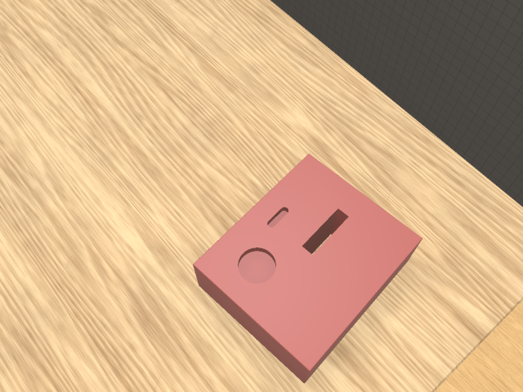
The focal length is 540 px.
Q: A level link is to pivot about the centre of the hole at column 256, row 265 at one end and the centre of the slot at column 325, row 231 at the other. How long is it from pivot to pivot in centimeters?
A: 7 cm
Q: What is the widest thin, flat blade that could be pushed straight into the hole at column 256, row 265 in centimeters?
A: 3 cm
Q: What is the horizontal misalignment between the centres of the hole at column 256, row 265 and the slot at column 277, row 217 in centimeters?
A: 5 cm
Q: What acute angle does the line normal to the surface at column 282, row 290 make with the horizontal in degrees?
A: 90 deg
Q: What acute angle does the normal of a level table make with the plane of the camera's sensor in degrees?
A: 61 deg
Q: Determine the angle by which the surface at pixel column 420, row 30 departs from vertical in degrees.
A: 0 deg
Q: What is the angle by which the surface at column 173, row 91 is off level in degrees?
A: 0 deg
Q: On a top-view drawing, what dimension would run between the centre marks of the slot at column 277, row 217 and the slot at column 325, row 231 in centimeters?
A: 5 cm
